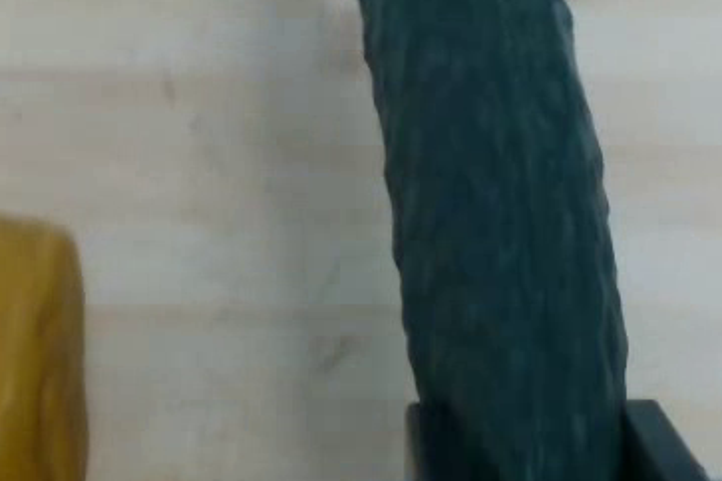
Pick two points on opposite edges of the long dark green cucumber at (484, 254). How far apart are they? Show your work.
Physical span ≈ 3.3 cm
Edges: (399, 268), (610, 236)
Apparent span = √((610 - 399)² + (268 - 236)²) = 213 px
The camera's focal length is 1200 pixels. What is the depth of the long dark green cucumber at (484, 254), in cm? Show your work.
Depth = focal length × physical span / apparent span = 1200 × 3.3 / 213 = 18.6 cm
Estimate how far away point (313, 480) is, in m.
0.280
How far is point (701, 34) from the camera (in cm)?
34.8
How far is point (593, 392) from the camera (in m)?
0.176
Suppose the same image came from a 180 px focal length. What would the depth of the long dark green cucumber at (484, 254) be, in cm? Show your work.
Depth = focal length × physical span / apparent span = 180 × 3.3 / 213 = 2.8 cm
